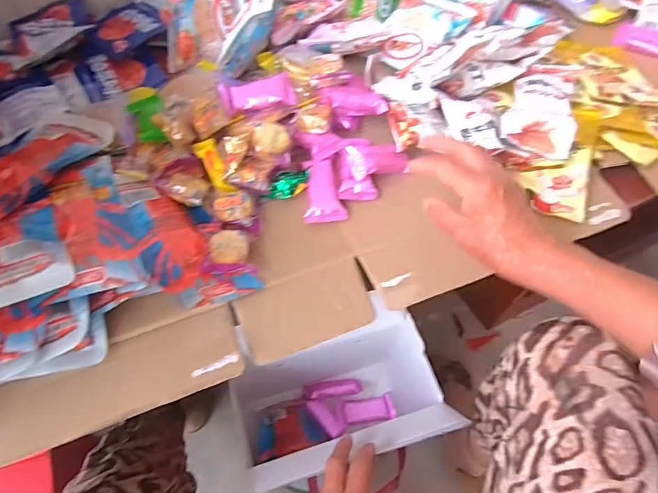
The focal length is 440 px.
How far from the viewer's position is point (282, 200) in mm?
498

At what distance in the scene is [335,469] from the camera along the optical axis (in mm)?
446

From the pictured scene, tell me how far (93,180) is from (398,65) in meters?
0.44

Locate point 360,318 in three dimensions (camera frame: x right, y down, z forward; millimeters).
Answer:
(31, 75, 461)

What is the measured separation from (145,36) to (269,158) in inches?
11.33

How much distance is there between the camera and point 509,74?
1.840 feet

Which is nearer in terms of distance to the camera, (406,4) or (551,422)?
(551,422)

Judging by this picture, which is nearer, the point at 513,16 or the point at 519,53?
the point at 519,53

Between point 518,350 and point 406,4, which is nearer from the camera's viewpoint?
point 518,350

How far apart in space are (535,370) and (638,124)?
0.36 meters

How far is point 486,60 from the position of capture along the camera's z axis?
1.867 ft

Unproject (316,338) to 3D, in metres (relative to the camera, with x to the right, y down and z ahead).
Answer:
(-0.014, 0.094, 0.449)

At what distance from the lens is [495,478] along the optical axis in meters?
0.48

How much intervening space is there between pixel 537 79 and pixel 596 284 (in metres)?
0.33

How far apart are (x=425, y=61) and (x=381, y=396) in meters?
0.53

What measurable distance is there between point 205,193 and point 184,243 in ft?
0.22

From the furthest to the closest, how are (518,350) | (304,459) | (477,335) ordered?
(477,335), (304,459), (518,350)

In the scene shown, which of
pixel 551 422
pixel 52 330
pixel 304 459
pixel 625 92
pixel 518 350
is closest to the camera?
pixel 52 330

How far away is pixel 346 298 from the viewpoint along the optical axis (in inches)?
18.22

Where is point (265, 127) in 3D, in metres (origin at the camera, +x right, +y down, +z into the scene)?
(-0.073, -0.134, 0.486)

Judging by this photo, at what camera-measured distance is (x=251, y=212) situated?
1.560 ft

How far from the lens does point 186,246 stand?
17.74 inches

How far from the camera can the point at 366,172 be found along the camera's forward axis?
0.50 metres
